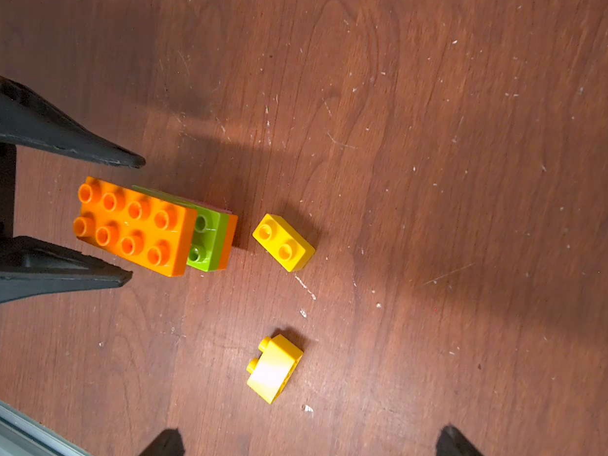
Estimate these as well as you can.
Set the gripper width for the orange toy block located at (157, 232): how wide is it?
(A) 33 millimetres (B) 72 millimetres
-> (A) 33 millimetres
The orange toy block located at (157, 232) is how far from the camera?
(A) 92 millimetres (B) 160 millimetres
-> (B) 160 millimetres
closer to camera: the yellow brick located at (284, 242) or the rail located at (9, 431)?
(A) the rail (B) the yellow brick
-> (B) the yellow brick
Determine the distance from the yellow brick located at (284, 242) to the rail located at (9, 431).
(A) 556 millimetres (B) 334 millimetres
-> (B) 334 millimetres
